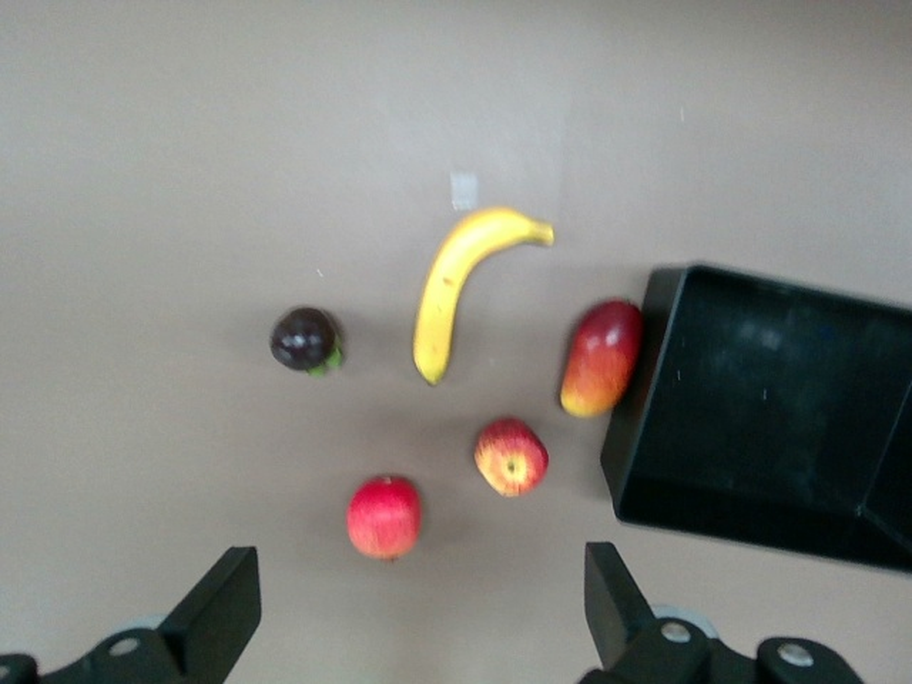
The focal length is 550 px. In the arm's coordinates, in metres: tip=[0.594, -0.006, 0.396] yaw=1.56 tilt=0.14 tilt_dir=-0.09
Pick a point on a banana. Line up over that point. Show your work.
Banana: at (495, 228)
Going straight down, the gripper lands at: (453, 324)
Offset right in the image ≈ 0.040 m
Offset up in the image ≈ 0.088 m
Image right, in the arm's axes = (cos(yaw), sin(yaw)) = (cos(1.56), sin(1.56)) = (0.011, 1.000)
Image up, in the arm's axes = (-sin(yaw), cos(yaw)) = (-1.000, 0.011)
Move = offset right × image right + offset up × image up = 0.040 × (0.011, 1.000) + 0.088 × (-1.000, 0.011) = (-0.088, 0.041) m
Goal = tip + move = (0.594, -0.006) + (-0.088, 0.041) = (0.506, 0.035) m
Distance to move = √((-0.088)² + 0.041²) = 0.097 m
Lined up before the move (within 0.02 m)? 0.097 ≥ 0.02, so no
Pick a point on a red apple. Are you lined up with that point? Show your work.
Red apple: at (385, 509)
Going straight down, the gripper lands at: (453, 324)
Offset right in the image ≈ -0.069 m
Offset up in the image ≈ -0.175 m
Image right, in the arm's axes = (cos(yaw), sin(yaw)) = (cos(1.56), sin(1.56)) = (0.011, 1.000)
Image up, in the arm's axes = (-sin(yaw), cos(yaw)) = (-1.000, 0.011)
Move = offset right × image right + offset up × image up = -0.069 × (0.011, 1.000) + (-0.175) × (-1.000, 0.011) = (0.174, -0.071) m
Goal = tip + move = (0.594, -0.006) + (0.174, -0.071) = (0.768, -0.077) m
Distance to move = √(0.174² + (-0.071)²) = 0.188 m
Lined up (within 0.02 m)? 0.188 ≥ 0.02, so no
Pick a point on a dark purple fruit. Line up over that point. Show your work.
Dark purple fruit: at (302, 342)
Going straight down, the gripper lands at: (453, 324)
Offset right in the image ≈ -0.137 m
Offset up in the image ≈ -0.008 m
Image right, in the arm's axes = (cos(yaw), sin(yaw)) = (cos(1.56), sin(1.56)) = (0.011, 1.000)
Image up, in the arm's axes = (-sin(yaw), cos(yaw)) = (-1.000, 0.011)
Move = offset right × image right + offset up × image up = -0.137 × (0.011, 1.000) + (-0.008) × (-1.000, 0.011) = (0.006, -0.137) m
Goal = tip + move = (0.594, -0.006) + (0.006, -0.137) = (0.600, -0.143) m
Distance to move = √(0.006² + (-0.137)²) = 0.137 m
Lined up before the move (within 0.02 m)? 0.137 ≥ 0.02, so no
